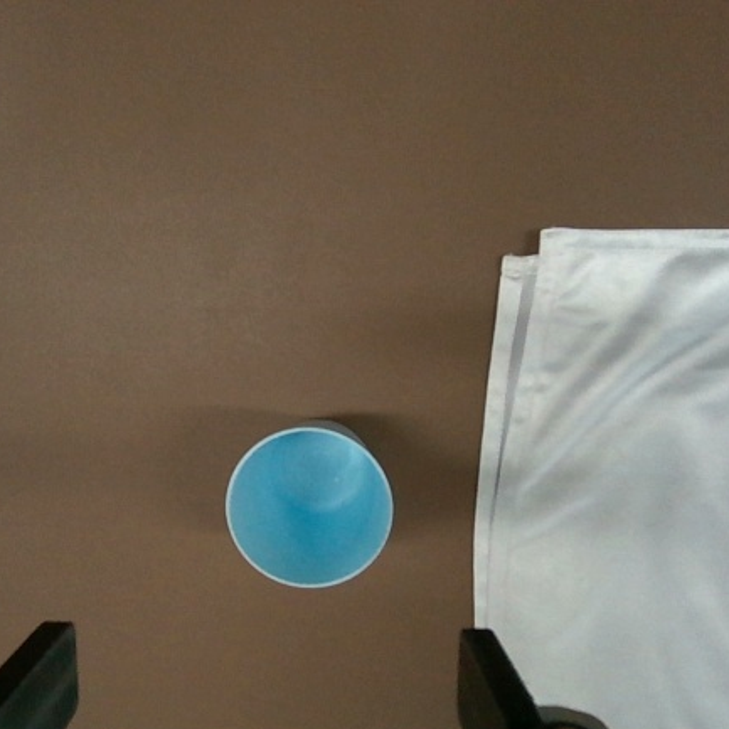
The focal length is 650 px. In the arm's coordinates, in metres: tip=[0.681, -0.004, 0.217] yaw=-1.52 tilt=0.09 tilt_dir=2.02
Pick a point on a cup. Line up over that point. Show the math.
Cup: pixel (308, 505)
Spot straight below the gripper: (322, 472)
Gap right in the picture ~ -0.008 m
Gap up in the picture ~ -0.021 m
Picture right, in the arm's axes = (cos(yaw), sin(yaw)) = (cos(-1.52), sin(-1.52)) = (0.051, -0.999)
Picture up, in the arm's axes = (-sin(yaw), cos(yaw)) = (0.999, 0.051)
Move = gap right * picture right + gap up * picture up = -0.008 * (0.051, -0.999) + (-0.021) * (0.999, 0.051) = (-0.021, 0.007) m
New position = tip + move = (0.681, -0.004) + (-0.021, 0.007) = (0.660, 0.003) m
Distance to move = sqrt((-0.021)**2 + 0.007**2) = 0.022 m
Lined up to begin with (within 0.02 m)? 0.022 >= 0.02, so no
